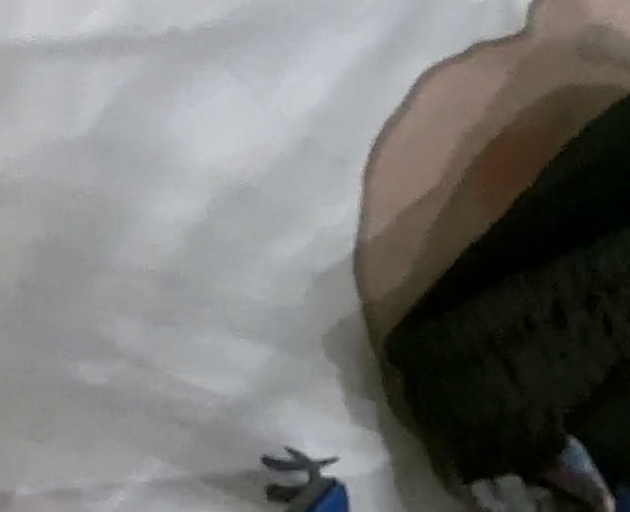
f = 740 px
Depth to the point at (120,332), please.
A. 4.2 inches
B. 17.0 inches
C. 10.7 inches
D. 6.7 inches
D
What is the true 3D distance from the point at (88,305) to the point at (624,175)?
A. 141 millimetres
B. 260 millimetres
A
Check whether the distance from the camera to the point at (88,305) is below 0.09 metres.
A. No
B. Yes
A
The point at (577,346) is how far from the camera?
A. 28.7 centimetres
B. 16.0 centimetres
B
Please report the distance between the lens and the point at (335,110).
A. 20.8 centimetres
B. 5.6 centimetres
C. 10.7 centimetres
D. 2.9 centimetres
A
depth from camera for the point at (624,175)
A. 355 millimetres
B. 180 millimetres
B
